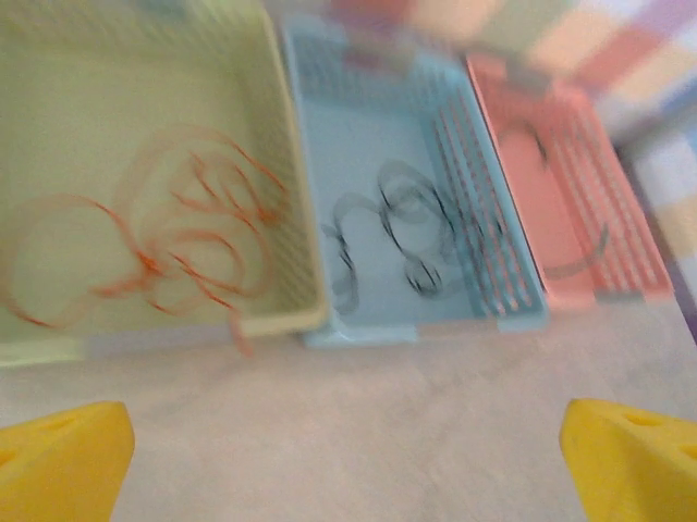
Is the spot at (60, 275) located more distant from the camera compared to the spot at (244, 33)? Yes or no?
Answer:
no
Is the spot at (166, 84) located more distant from the camera compared to the spot at (265, 371)? Yes or no?
Answer:
yes
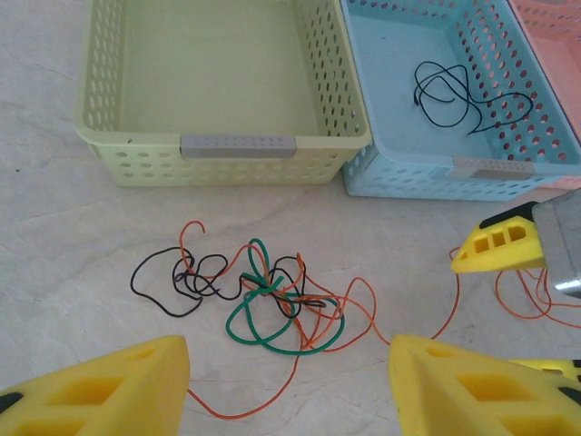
Is the spot at (541, 161) located more distant from the camera compared to the spot at (171, 313)? Yes or no?
Answer:
yes
Is the spot at (34, 400) located more distant from the camera compared to the spot at (61, 177)? Yes or no?
Answer:
no
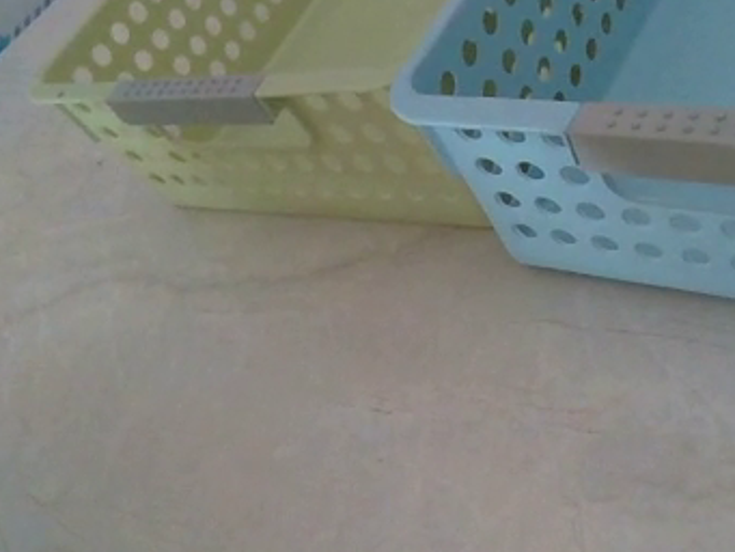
Is the spot at (22, 3) located more distant from the camera compared to the spot at (498, 167)? Yes or no?
Answer:
yes
